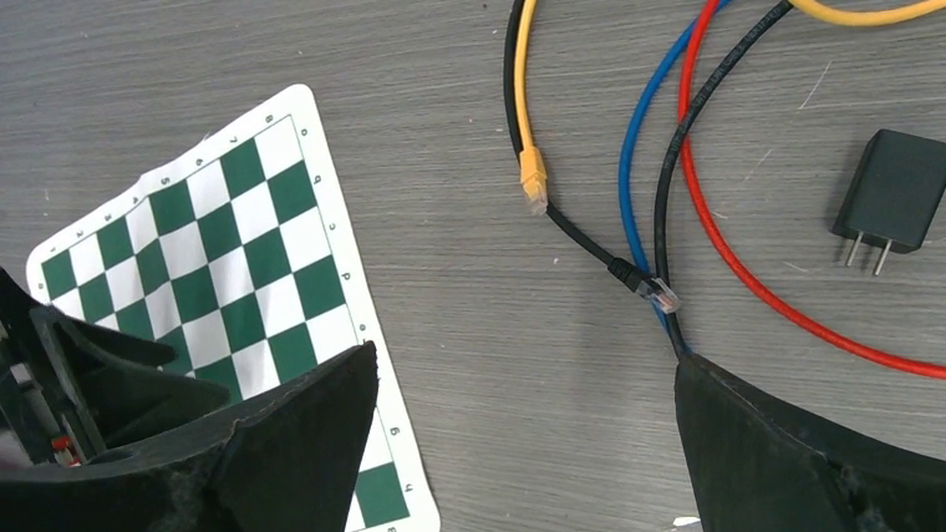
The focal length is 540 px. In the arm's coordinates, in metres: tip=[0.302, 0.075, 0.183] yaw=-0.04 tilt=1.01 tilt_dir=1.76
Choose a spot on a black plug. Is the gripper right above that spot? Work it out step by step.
Black plug: at (906, 165)
Going straight down, the gripper lands at: (626, 353)
Error right in the image ≈ 0.134 m
Error up in the image ≈ 0.087 m
Image right, in the arm's axes = (cos(yaw), sin(yaw)) = (cos(-0.04), sin(-0.04)) = (0.999, -0.040)
Image up, in the arm's axes = (-sin(yaw), cos(yaw)) = (0.040, 0.999)
Move = error right × image right + error up × image up = 0.134 × (0.999, -0.040) + 0.087 × (0.040, 0.999) = (0.137, 0.082) m
Target = tip + move = (0.302, 0.075) + (0.137, 0.082) = (0.439, 0.157) m
Distance to move = √(0.137² + 0.082²) = 0.160 m
Lined up (within 0.02 m)? 0.160 ≥ 0.02, so no
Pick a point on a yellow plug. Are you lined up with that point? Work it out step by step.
Yellow plug: at (533, 168)
Going straight down, the gripper lands at: (626, 353)
Error right in the image ≈ -0.049 m
Error up in the image ≈ 0.106 m
Image right, in the arm's axes = (cos(yaw), sin(yaw)) = (cos(-0.04), sin(-0.04)) = (0.999, -0.040)
Image up, in the arm's axes = (-sin(yaw), cos(yaw)) = (0.040, 0.999)
Move = error right × image right + error up × image up = -0.049 × (0.999, -0.040) + 0.106 × (0.040, 0.999) = (-0.045, 0.108) m
Target = tip + move = (0.302, 0.075) + (-0.045, 0.108) = (0.257, 0.183) m
Distance to move = √((-0.045)² + 0.108²) = 0.117 m
Lined up (within 0.02 m)? 0.117 ≥ 0.02, so no
